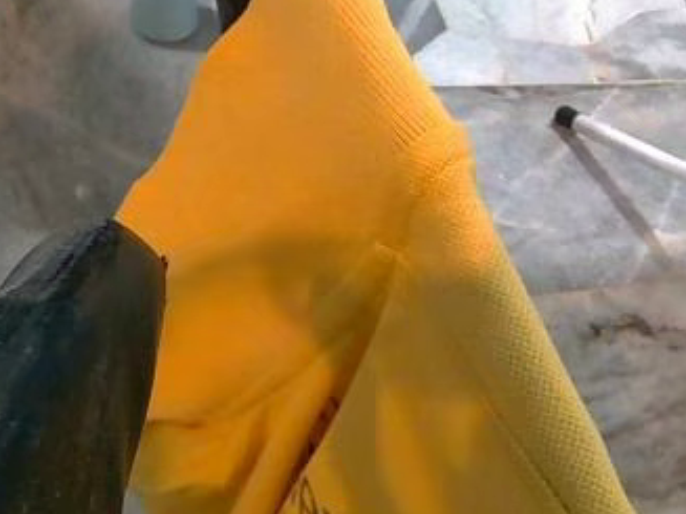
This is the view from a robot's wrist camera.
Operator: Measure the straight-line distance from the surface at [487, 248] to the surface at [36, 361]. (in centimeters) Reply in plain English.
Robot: Measured point to point, the surface at [487, 248] and the surface at [36, 361] are 10.3cm apart.
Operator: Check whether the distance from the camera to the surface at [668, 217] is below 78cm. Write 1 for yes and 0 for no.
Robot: 0
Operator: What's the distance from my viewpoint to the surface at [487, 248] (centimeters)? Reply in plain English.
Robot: The depth of the surface at [487, 248] is 15.9cm.
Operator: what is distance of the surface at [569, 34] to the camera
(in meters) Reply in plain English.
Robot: The camera sees the surface at [569, 34] at a depth of 1.195m.
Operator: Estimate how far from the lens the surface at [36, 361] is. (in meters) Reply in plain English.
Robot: From the lens, the surface at [36, 361] is about 0.070m away.
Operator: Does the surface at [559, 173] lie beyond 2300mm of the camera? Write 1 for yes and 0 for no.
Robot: 0
